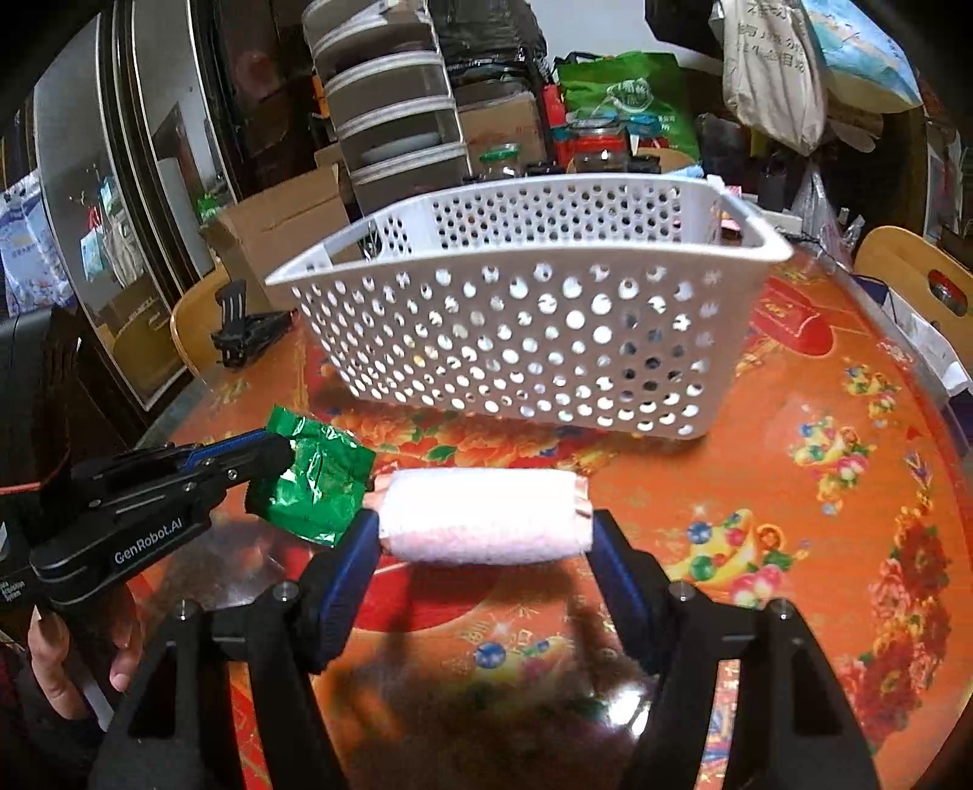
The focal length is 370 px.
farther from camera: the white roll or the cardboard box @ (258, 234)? the cardboard box
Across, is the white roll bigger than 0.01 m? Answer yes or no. yes
